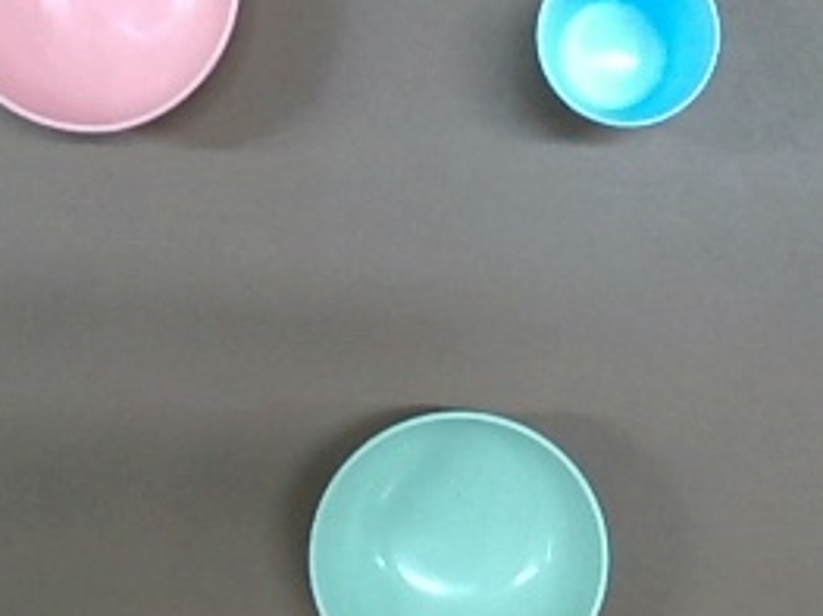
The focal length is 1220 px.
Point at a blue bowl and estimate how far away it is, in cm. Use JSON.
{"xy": [630, 20], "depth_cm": 57.2}
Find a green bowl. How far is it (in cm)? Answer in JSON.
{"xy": [458, 545], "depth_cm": 58.1}
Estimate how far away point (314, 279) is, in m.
0.589
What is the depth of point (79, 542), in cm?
59.2
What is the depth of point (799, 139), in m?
0.588
